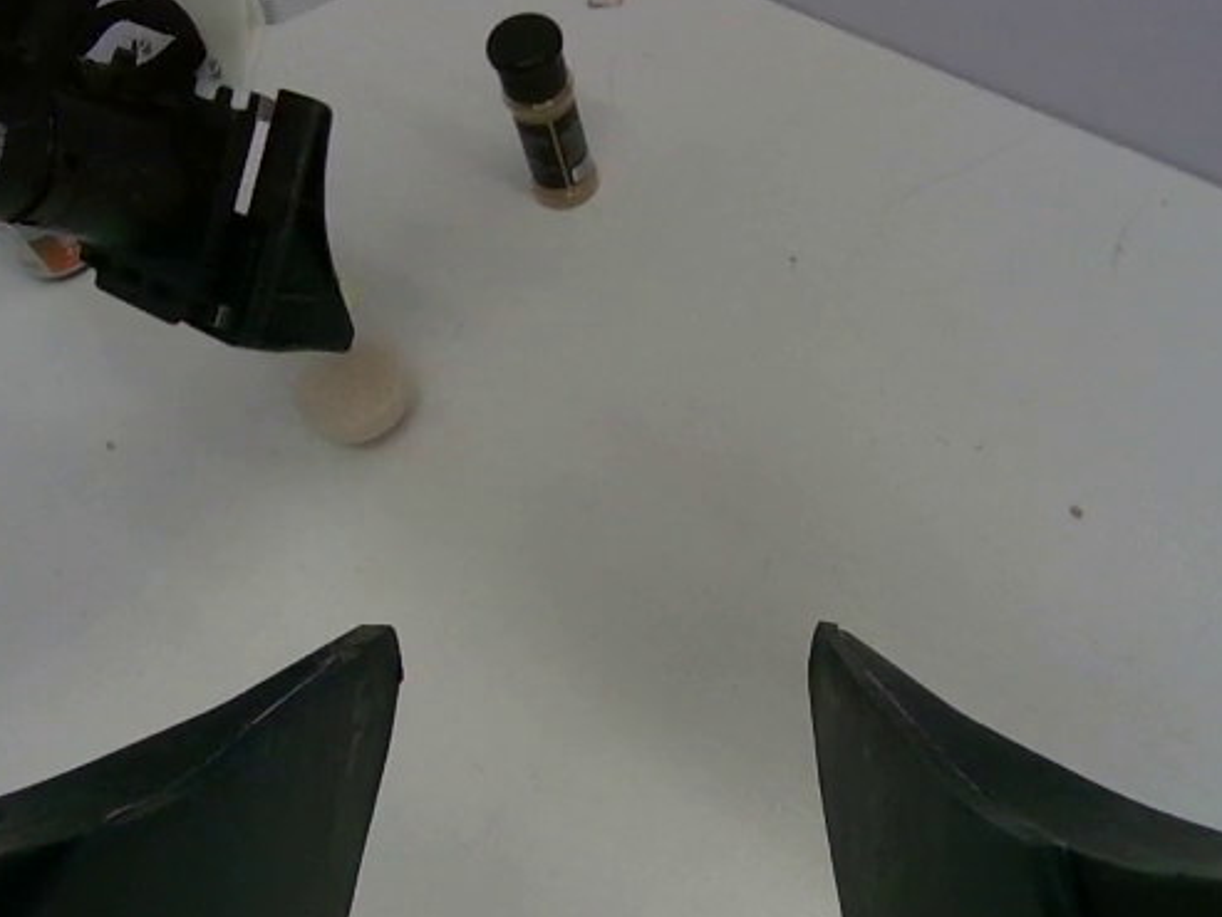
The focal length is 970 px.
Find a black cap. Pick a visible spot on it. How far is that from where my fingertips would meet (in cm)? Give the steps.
Where the fingertips would meet: at (601, 648), depth ~ 14.9 cm
Black cap: at (524, 43), depth ~ 50.0 cm
Forward = object depth - fingertip depth = 50.0 - 14.9 = 35.1 cm
Right of the fingertips ~ -5.5 cm
Down from the fingertips ~ -27.4 cm
Total distance = sqrt(forward**2 + right**2 + down**2) = sqrt(35.1**2 + (-5.5)**2 + (-27.4)**2) = 44.9 cm
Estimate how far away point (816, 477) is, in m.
0.491
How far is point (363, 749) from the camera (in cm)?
13.5
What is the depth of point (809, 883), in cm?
41.3
